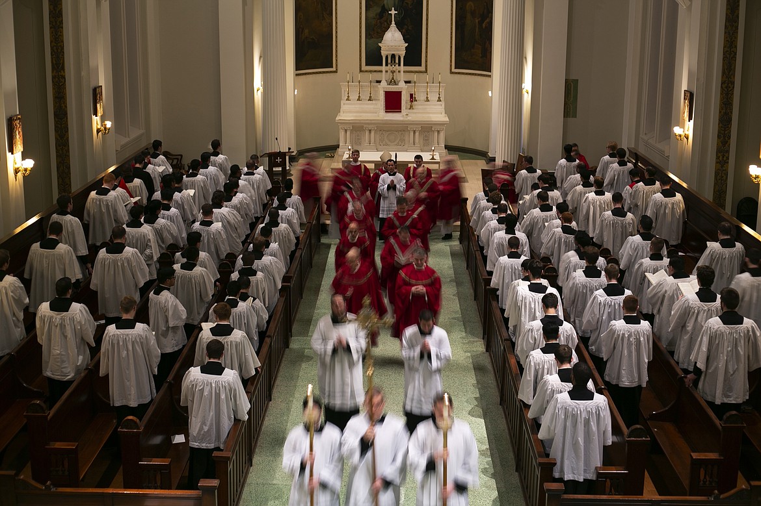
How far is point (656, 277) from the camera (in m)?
12.484
